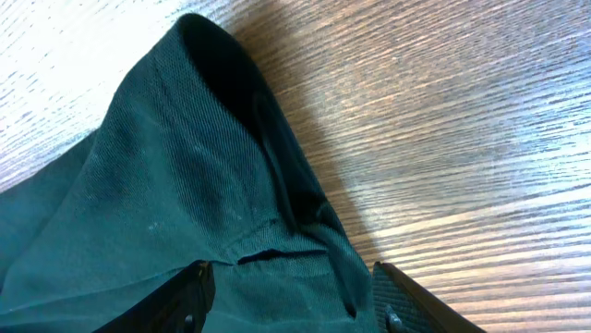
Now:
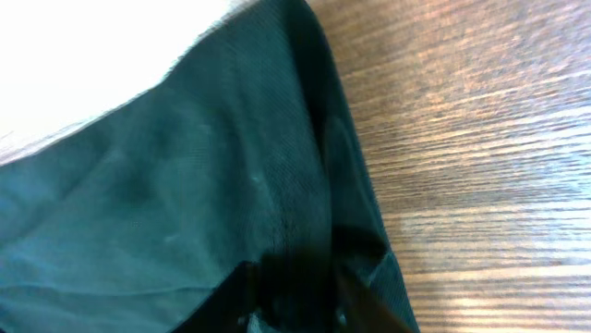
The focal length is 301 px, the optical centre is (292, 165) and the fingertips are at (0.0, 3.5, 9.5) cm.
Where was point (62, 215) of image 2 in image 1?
[55, 225]
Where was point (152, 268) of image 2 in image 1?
[144, 257]
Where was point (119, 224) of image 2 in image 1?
[106, 222]
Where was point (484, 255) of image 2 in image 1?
[400, 215]
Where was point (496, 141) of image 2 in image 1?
[394, 131]
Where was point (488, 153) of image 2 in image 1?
[390, 139]
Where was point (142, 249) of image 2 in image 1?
[131, 241]
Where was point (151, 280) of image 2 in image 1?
[146, 268]
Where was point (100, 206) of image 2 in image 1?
[87, 207]
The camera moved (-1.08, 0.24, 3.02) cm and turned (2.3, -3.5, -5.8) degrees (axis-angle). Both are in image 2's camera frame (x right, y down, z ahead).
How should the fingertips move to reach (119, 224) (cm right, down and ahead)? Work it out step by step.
In image 1: (106, 222)
Lens distortion: small
With the camera's turn undone = (106, 222) rotated by (-2.3, 3.5, 5.8) degrees = (124, 215)
Shift in y = 215 − 224 = -9 px, too small to triangulate
Depth ≈ 15.5 cm
Right of the camera = (x − centre x) × depth / focal length = (119 − 292) × 15.5 / 301 = -8.9 cm
Down from the camera = (y − centre y) × depth / focal length = (224 − 165) × 15.5 / 301 = 3.0 cm
From the fingertips = (right, down, depth) − fingertips = (-8.9, 3.0, 15.5) − (0.0, 3.5, 9.5) = (-8.9, -0.5, 6.0) cm
Is that point where the fingertips would close? no
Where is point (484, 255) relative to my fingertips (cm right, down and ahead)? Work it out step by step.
In image 1: (400, 215)
Lens distortion: small
With the camera's turn undone = (400, 215) rotated by (-2.3, 3.5, 5.8) degrees = (416, 241)
Shift in x = 416 − 484 = -68 px
Pixels from centre = 416 − 292 = 124 px
Depth = (focal length × move right − pixels from centre × move ahead) / shift = (301 × (-1.08) − 124 × 3.02) / (-68) = (-325.08 − 374.48) / (-68) = -699.56 / (-68) = 10.3 cm
Right of the camera = (x − centre x) × depth / focal length = (484 − 292) × 10.3 / 301 = 6.6 cm
Down from the camera = (y − centre y) × depth / focal length = (255 − 165) × 10.3 / 301 = 3.1 cm
From the fingertips = (right, down, depth) − fingertips = (6.6, 3.1, 10.3) − (0.0, 3.5, 9.5) = (6.6, -0.4, 0.8) cm
Is that point where the fingertips would close? no
